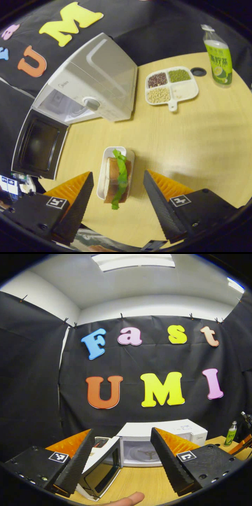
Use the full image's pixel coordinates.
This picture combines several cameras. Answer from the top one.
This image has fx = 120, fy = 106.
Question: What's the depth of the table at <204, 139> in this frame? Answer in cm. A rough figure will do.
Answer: 20 centimetres

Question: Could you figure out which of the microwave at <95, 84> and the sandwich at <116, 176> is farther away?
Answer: the microwave

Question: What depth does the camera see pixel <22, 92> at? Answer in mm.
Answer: 590 millimetres

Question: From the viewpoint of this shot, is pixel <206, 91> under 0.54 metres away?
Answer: yes

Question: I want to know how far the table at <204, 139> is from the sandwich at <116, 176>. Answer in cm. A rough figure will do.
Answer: 20 centimetres

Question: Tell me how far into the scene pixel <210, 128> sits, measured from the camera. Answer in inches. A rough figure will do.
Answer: 8 inches

